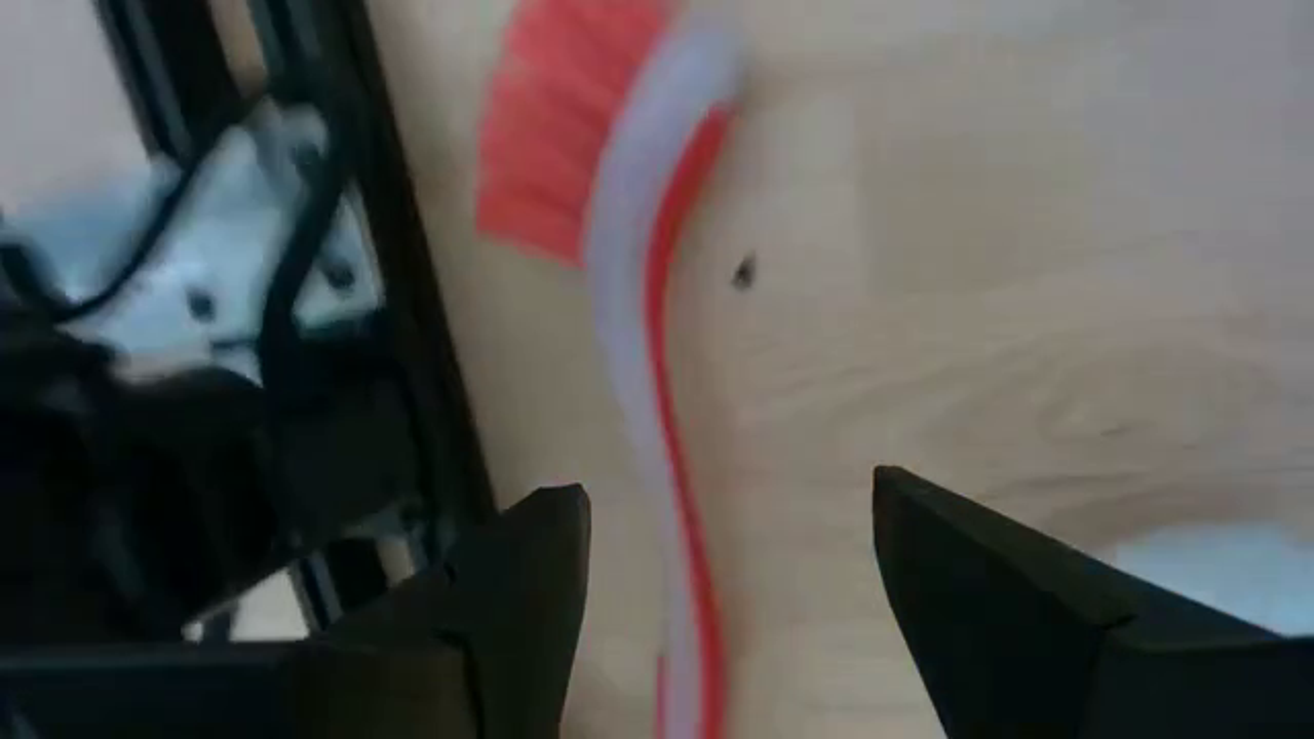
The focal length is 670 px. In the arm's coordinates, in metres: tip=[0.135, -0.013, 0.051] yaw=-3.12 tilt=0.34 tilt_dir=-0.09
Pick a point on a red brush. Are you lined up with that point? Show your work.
Red brush: pixel (655, 308)
Going straight down, the gripper lands at: (792, 373)
Offset right in the image ≈ -0.033 m
Offset up in the image ≈ 0.017 m
Image right, in the arm's axes = (cos(yaw), sin(yaw)) = (cos(-3.12), sin(-3.12)) = (-1.000, -0.022)
Image up, in the arm's axes = (-sin(yaw), cos(yaw)) = (0.022, -1.000)
Move = offset right * image right + offset up * image up = -0.033 * (-1.000, -0.022) + 0.017 * (0.022, -1.000) = (0.033, -0.016) m
New position = tip + move = (0.135, -0.013) + (0.033, -0.016) = (0.168, -0.029) m
Distance to move = sqrt(0.033^2 + (-0.016)^2) = 0.037 m
Lined up (within 0.02 m)? 0.037 >= 0.02, so no
